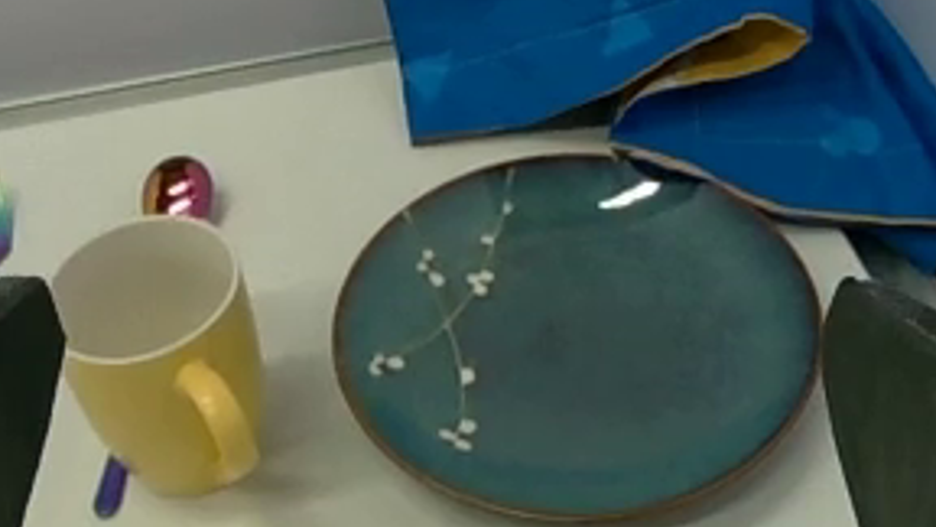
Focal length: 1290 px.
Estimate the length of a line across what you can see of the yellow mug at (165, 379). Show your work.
True size: about 11.5 cm
Edges: (136, 221), (187, 496)
Size in the image = sqrt((187 - 136)^2 + (496 - 221)^2) = 280 px
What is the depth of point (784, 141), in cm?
63.9
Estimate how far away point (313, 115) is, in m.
0.737
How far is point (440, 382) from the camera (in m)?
0.560
